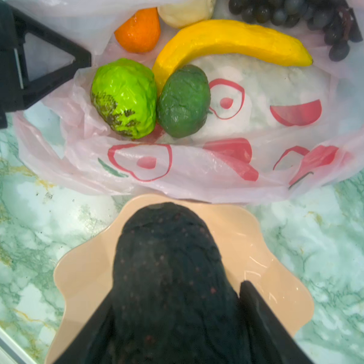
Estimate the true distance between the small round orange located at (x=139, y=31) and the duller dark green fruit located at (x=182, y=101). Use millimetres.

93 millimeters

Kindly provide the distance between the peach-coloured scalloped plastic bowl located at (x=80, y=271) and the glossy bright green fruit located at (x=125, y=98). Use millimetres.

163 millimeters

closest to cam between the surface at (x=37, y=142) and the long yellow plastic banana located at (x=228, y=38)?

the surface at (x=37, y=142)

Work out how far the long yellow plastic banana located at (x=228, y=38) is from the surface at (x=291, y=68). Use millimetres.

89 millimeters

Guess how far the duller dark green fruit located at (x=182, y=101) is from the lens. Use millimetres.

201 millimeters

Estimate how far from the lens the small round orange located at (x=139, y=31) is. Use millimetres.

216 millimeters

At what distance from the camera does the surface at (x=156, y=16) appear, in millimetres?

219 millimeters

